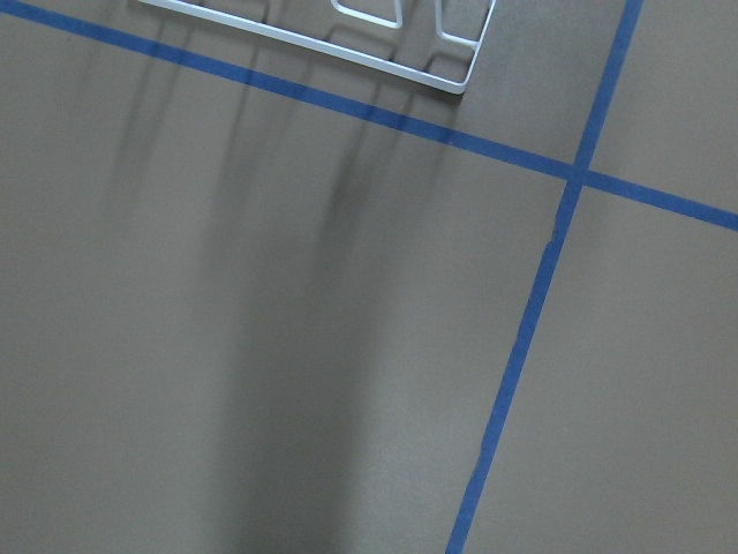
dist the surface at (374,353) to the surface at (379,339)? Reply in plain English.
About 1.0 cm, straight-line.
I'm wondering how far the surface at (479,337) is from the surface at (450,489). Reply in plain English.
I'd say 10.0 cm.
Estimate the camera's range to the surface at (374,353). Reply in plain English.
The depth is 34.4 cm.
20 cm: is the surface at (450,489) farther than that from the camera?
Yes.
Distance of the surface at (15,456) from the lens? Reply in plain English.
The surface at (15,456) sits about 36.1 cm away.
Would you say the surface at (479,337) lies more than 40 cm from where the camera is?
No.
